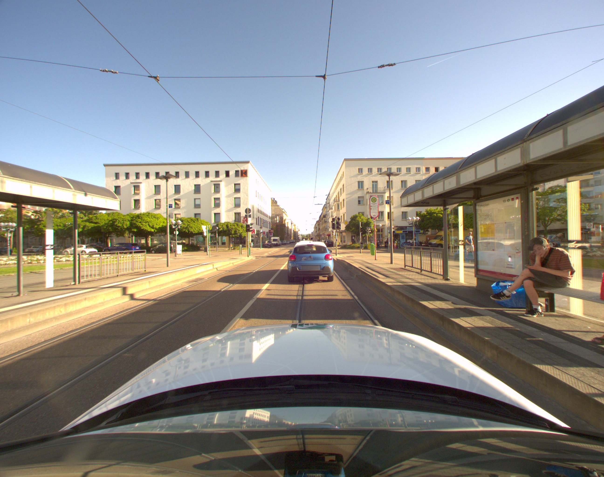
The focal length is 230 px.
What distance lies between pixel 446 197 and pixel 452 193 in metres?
0.32

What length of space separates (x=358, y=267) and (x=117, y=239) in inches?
2216

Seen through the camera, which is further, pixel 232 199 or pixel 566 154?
pixel 232 199

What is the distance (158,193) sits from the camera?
155 ft

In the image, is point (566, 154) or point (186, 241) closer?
point (566, 154)

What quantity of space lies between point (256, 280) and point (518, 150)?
793 cm

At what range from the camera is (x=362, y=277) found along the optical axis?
26.8 ft

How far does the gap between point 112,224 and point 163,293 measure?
121 ft

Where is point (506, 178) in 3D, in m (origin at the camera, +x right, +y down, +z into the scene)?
(4.20, -1.21, 4.73)

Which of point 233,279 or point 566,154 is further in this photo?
point 233,279

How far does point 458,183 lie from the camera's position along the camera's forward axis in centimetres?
426

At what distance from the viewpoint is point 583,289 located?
10.5ft

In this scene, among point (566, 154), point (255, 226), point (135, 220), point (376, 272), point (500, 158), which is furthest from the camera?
point (255, 226)

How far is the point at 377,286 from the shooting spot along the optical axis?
21.5 ft

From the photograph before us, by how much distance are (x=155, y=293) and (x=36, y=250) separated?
2763 inches

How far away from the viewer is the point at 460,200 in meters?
6.16

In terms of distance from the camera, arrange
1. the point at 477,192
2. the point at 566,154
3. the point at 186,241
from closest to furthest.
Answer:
the point at 566,154
the point at 477,192
the point at 186,241

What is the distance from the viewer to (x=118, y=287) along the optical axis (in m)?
6.03

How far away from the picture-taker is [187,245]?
130 feet

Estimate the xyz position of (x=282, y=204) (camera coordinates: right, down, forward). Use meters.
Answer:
(-4.89, -6.76, 47.19)

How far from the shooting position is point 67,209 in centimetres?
663

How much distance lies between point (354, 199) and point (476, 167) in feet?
144

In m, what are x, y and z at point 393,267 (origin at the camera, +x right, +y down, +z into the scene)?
(3.64, 1.26, 9.38)
